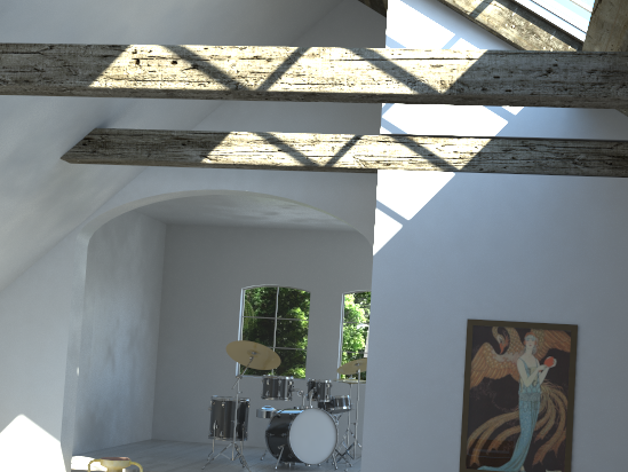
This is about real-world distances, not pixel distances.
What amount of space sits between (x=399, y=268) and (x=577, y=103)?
2243 millimetres

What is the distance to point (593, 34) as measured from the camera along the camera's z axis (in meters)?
5.82

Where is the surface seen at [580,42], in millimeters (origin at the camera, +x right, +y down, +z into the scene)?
(1788, -1289, 6825)

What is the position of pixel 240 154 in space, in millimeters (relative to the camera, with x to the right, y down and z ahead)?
(-517, -577, 7291)

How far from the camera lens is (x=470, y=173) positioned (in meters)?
6.96

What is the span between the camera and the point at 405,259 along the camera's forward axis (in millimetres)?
6962

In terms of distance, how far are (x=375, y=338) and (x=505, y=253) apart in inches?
41.5

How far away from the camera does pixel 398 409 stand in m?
6.84

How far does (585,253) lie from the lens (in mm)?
6742

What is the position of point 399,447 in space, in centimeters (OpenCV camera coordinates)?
(58, 143, 681)

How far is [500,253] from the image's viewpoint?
6.85m

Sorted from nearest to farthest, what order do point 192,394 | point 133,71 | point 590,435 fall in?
point 133,71
point 590,435
point 192,394

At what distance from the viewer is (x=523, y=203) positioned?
686cm

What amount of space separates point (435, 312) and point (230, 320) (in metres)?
7.19

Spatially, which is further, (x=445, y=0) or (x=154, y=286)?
(x=154, y=286)

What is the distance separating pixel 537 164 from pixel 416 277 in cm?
112

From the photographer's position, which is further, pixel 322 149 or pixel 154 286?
pixel 154 286

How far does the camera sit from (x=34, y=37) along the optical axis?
20.0ft

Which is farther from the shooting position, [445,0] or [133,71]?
[445,0]

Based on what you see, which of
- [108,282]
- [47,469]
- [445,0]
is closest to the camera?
[445,0]

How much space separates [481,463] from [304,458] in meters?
4.55

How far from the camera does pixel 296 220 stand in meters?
12.8

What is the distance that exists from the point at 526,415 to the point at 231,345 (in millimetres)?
4964
